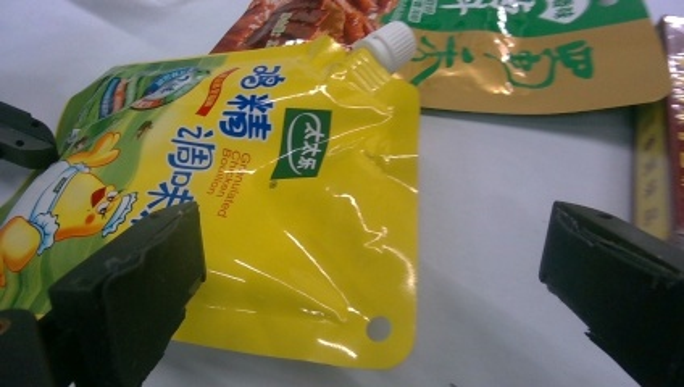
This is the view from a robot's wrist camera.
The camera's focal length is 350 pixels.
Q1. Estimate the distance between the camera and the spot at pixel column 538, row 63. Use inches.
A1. 6.9 in.

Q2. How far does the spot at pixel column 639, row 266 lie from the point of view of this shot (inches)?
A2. 2.5 in.

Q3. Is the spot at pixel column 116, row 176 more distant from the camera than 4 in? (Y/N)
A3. Y.

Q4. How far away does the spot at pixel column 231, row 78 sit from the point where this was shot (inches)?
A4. 6.5 in.

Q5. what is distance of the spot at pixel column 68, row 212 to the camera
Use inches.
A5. 5.4 in.

